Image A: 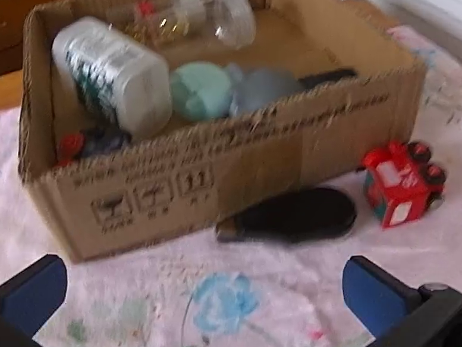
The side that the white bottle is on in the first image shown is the left.
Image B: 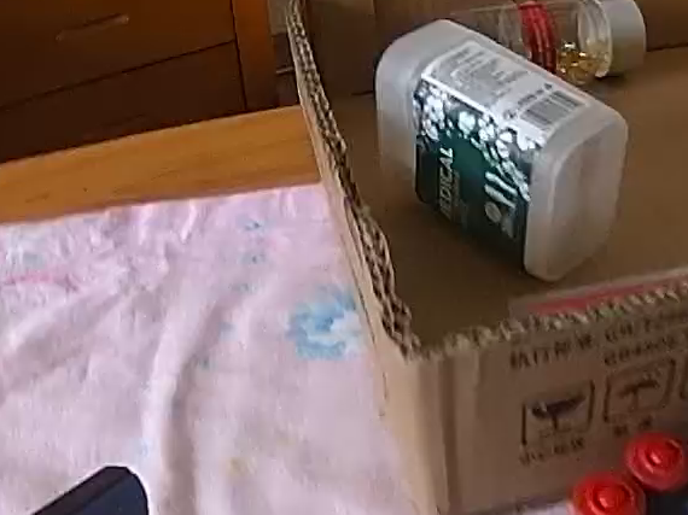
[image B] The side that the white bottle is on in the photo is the right.
